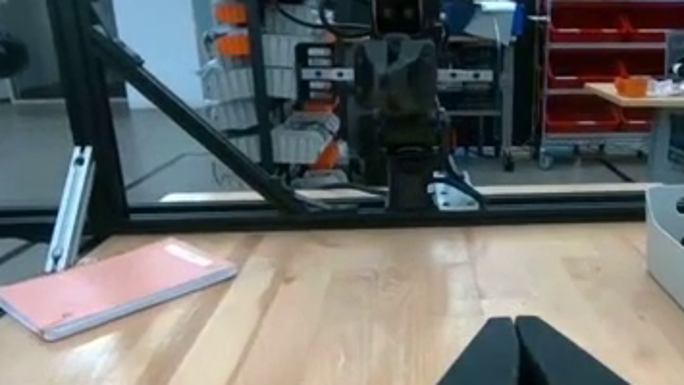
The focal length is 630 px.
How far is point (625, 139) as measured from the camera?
4146mm

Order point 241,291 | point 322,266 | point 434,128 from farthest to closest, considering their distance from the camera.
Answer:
1. point 434,128
2. point 322,266
3. point 241,291

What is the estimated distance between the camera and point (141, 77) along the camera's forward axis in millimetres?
724

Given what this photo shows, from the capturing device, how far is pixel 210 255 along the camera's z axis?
0.69 meters

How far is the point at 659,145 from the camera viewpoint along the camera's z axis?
2.65 meters

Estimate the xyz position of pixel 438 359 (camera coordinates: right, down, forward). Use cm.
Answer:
(7.0, 12.1, 44.3)

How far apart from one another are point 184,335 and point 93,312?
0.09 m

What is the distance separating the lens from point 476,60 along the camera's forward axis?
12.993ft

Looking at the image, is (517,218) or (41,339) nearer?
(41,339)

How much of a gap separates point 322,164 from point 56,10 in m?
2.31

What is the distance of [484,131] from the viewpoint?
429.2 cm

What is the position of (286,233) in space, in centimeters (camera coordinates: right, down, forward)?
(-6.0, 4.8, 73.1)

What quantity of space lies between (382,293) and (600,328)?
0.19 metres

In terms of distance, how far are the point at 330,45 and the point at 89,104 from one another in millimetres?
305

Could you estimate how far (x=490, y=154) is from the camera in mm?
4364

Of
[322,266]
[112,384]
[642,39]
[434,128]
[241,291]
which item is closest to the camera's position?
[112,384]

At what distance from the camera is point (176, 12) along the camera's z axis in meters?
5.23

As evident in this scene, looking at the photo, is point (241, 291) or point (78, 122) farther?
point (78, 122)

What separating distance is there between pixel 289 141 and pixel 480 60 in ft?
5.64

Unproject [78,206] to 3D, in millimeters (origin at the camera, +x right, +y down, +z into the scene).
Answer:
(-274, 17, 716)

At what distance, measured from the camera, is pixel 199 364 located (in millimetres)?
465

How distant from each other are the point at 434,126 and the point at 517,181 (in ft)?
10.47
